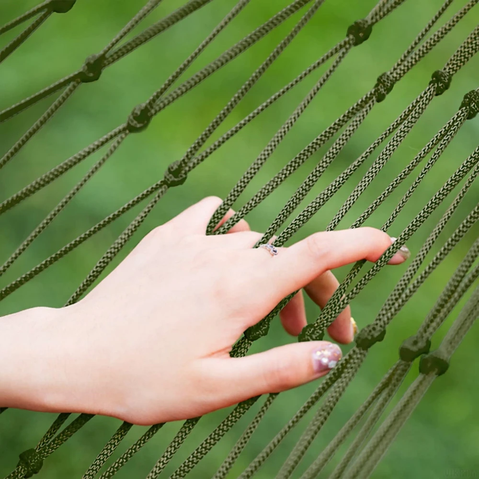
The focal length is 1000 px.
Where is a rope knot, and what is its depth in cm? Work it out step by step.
Position in the image: (414, 348)
Endpoints: (399, 355), (430, 340)
Apparent span = √((430 - 399)² + (355 - 340)²) = 34 px
Actual span ≈ 1.7 cm
Depth = focal length · actual span / apparent span = 1000 · 1.7 / 34 = 50.0 cm
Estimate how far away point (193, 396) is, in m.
0.464
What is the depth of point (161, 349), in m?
0.469
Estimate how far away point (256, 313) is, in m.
0.474
